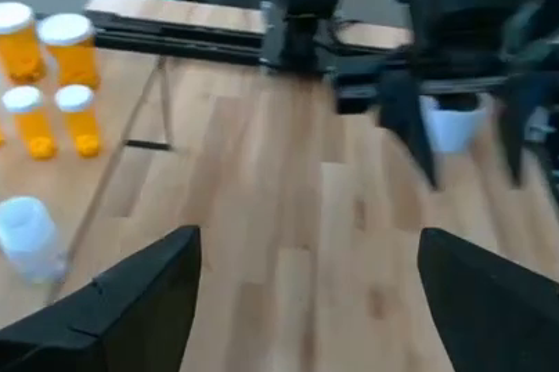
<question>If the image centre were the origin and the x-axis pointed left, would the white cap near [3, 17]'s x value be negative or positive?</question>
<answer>positive</answer>
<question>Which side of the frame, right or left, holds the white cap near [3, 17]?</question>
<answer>left</answer>
